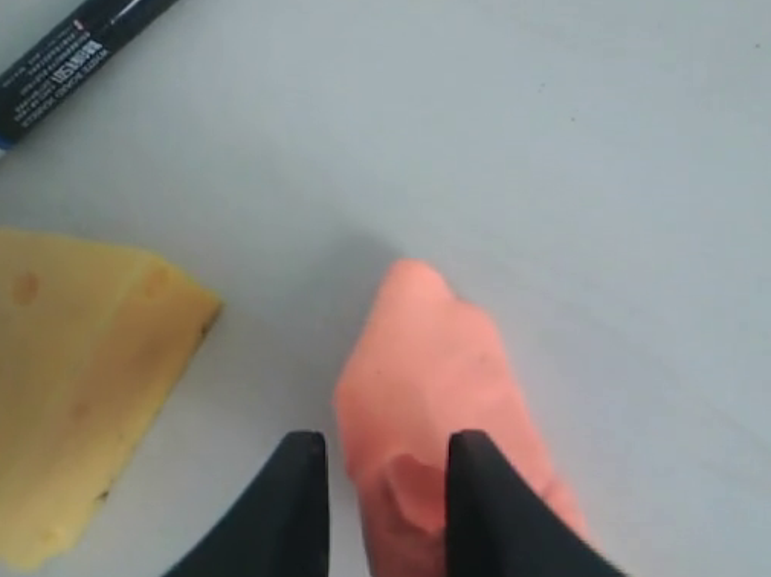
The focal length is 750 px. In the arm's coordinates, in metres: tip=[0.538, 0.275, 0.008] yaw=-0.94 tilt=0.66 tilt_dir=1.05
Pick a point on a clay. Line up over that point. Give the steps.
Clay: at (432, 370)
Where the gripper would land: (410, 485)
Error right in the image ≈ 0.002 m
Error up in the image ≈ 0.022 m
Image right, in the arm's axes = (cos(yaw), sin(yaw)) = (cos(-0.94), sin(-0.94)) = (0.590, -0.808)
Image up, in the arm's axes = (-sin(yaw), cos(yaw)) = (0.808, 0.590)
Move = error right · image right + error up · image up = 0.002 · (0.590, -0.808) + 0.022 · (0.808, 0.590) = (0.019, 0.011) m
New position = tip + move = (0.538, 0.275) + (0.019, 0.011) = (0.557, 0.286) m
Length of the move = √(0.019² + 0.011²) = 0.022 m
Lined up before the move (within 0.02 m)? 0.022 ≥ 0.02, so no
